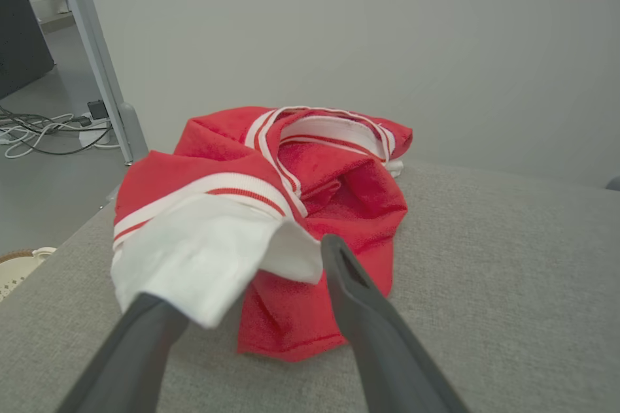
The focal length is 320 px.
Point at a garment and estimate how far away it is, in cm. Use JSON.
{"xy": [298, 161], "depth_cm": 20.8}
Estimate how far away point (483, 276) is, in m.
0.188
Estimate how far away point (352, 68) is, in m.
0.512
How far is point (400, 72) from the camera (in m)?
0.492
